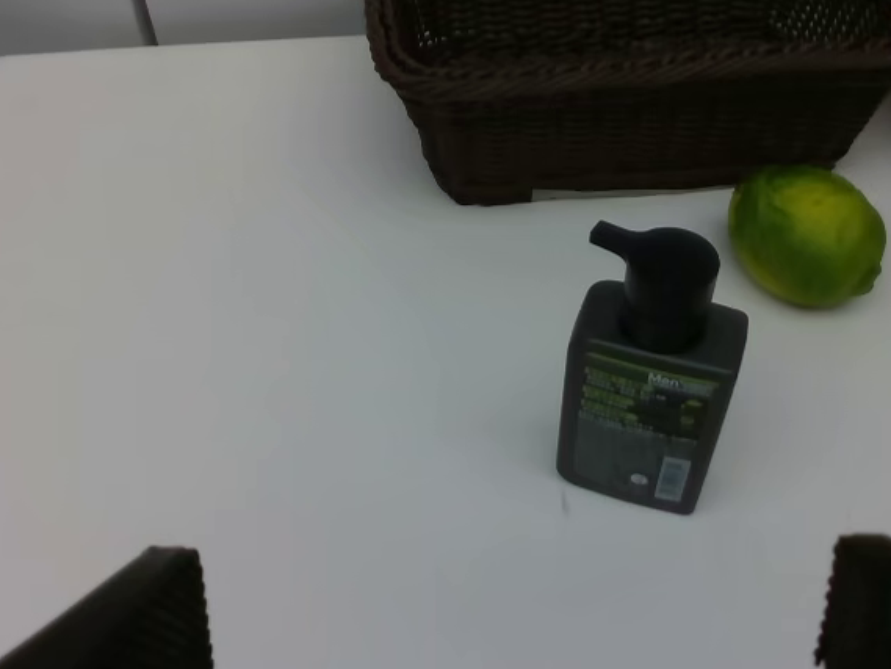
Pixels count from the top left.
(1) In normalised coordinates running from -1 at the right edge to +1 at the left edge, is the green citrus's horizontal coordinate positive or negative?
[A] negative
[B] positive
Solution: [A]
(2) Turning the picture a quarter turn counterclockwise, is the dark bottle at 656,353 then above or below the green citrus?
[A] above
[B] below
Solution: [B]
